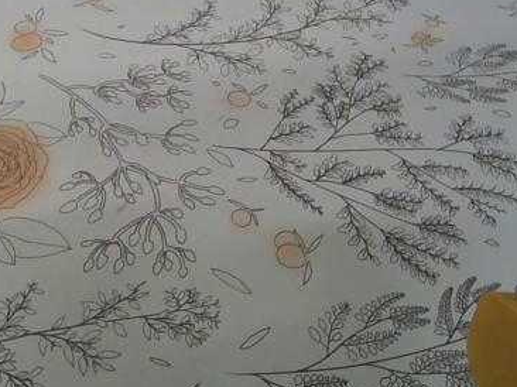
Along the approach direction, how far is the floral cloth located at (187, 127) past the fingertips? Answer: Approx. 0.121 meters.
